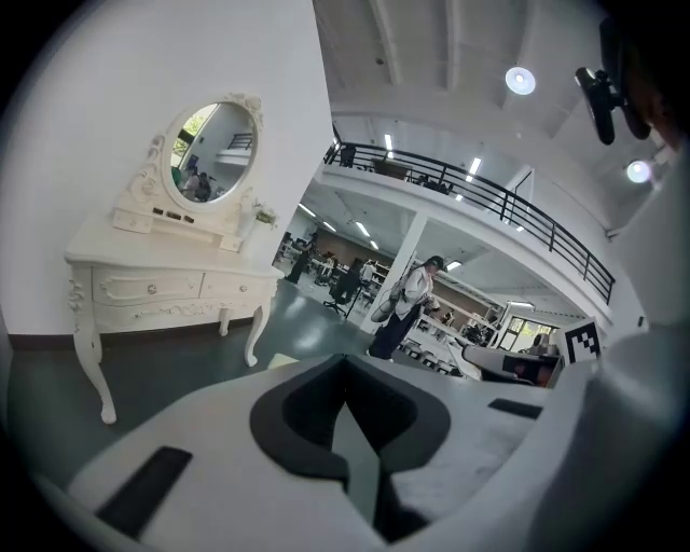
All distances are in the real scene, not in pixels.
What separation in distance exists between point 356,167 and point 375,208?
1070 mm

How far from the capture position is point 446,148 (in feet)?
10.893

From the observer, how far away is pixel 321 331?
2.159m

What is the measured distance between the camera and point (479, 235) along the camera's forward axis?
2191mm

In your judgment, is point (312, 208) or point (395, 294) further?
point (312, 208)

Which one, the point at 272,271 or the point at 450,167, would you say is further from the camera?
the point at 450,167

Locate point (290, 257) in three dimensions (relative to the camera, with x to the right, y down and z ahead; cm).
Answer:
(-165.4, -58.7, 499.9)

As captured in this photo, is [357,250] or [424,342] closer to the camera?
[424,342]

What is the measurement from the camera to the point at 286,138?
0.886m

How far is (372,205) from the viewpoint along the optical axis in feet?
11.704

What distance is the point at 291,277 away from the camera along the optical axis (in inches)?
171.15

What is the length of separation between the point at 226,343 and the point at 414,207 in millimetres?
3221

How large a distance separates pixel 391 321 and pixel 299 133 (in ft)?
6.937

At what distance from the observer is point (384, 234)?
16.001 ft

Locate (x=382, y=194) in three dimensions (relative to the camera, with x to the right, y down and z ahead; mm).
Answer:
(746, -1543, 2863)

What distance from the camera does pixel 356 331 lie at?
8.927ft

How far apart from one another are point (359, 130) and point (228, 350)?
591.4cm
